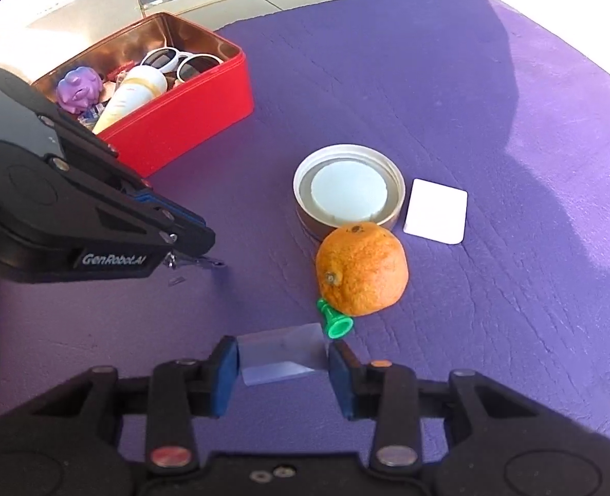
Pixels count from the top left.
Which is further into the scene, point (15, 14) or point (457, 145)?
Point (15, 14).

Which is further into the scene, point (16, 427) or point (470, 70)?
Point (470, 70).

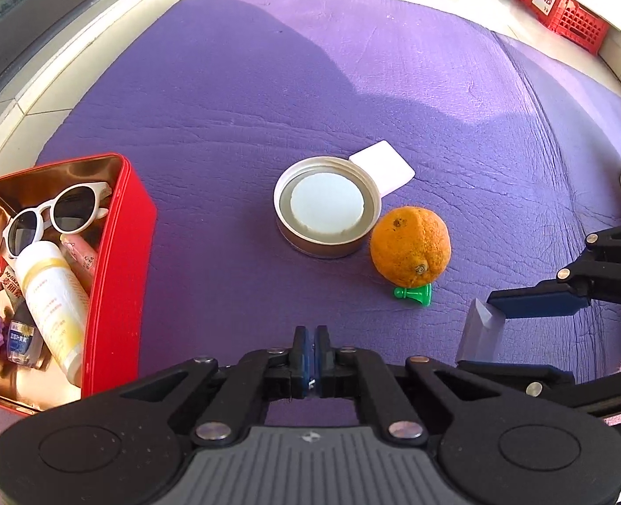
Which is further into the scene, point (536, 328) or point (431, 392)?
Point (536, 328).

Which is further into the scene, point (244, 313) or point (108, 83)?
Point (108, 83).

